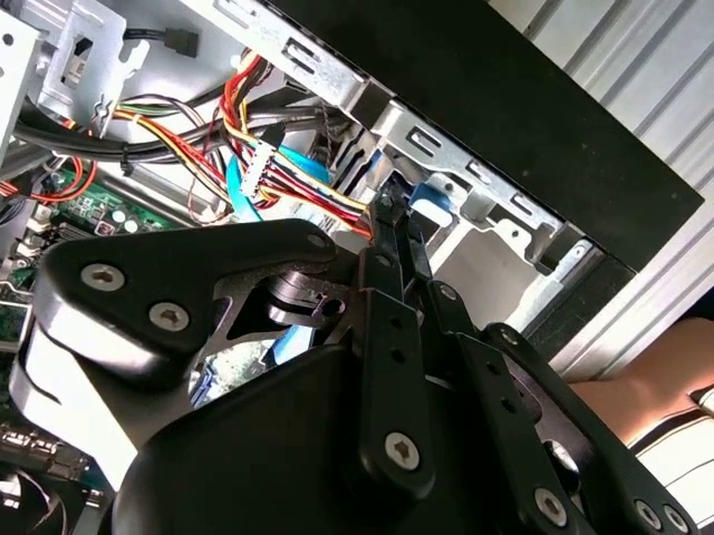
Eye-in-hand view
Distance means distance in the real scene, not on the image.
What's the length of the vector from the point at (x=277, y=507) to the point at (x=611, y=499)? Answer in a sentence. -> The actual distance between the point at (x=277, y=507) and the point at (x=611, y=499) is close to 66 millimeters.
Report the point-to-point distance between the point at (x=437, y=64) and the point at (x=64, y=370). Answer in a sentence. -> The distance of the point at (x=437, y=64) from the point at (x=64, y=370) is about 121 millimeters.
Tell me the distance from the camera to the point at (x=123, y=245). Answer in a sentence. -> From the lens, the point at (x=123, y=245) is about 78 millimeters away.
